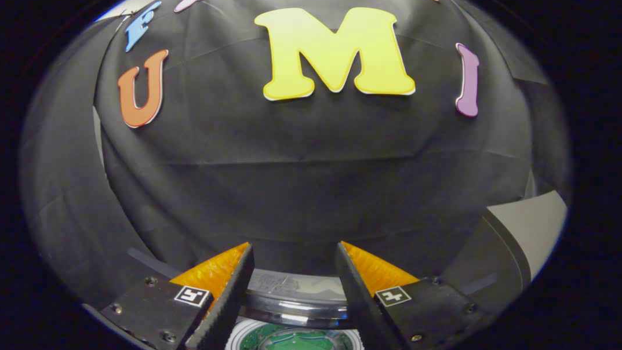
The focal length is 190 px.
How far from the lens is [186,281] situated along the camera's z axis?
0.071 m

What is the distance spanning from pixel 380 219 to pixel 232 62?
668 millimetres

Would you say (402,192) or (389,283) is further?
(402,192)

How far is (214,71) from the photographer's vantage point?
0.375 meters

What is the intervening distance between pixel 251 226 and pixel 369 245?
1.348 ft

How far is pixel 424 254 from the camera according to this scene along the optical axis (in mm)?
594

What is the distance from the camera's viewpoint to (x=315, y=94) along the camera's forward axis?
0.402 meters

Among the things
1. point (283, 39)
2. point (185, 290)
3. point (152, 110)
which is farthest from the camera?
point (152, 110)

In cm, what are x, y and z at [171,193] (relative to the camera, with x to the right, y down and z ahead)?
(-50.8, 8.1, 54.0)

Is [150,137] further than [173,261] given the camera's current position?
No

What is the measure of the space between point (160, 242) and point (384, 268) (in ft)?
3.174

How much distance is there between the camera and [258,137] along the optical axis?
45.0 cm

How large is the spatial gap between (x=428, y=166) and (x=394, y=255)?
40.1 centimetres

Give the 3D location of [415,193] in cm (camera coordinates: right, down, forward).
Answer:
(31.4, 6.2, 49.2)

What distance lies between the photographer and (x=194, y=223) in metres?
0.591

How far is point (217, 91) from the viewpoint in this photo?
1.313 ft

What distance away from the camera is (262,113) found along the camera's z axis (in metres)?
0.425

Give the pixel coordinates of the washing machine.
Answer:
[295,311]
